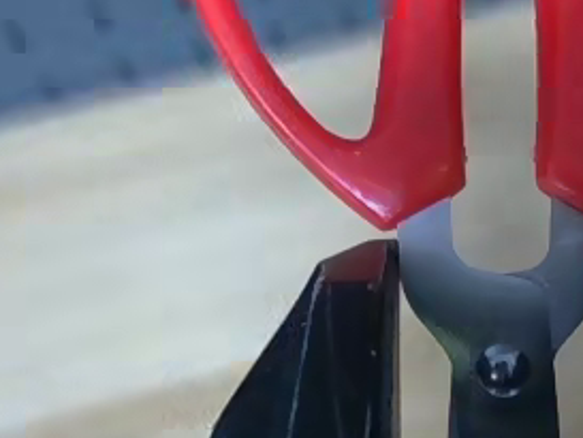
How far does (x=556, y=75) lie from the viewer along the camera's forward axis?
9.6 cm

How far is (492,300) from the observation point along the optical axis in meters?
0.097

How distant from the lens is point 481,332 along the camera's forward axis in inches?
3.80

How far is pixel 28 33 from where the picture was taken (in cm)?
27.9

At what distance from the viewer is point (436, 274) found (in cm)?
9.8

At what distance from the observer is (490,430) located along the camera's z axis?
0.308 ft

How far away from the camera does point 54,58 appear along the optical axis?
0.289m

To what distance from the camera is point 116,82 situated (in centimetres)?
30.1

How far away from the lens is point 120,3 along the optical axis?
27.3cm

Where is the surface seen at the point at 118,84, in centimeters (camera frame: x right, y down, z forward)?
(-5.8, -4.7, 30.1)
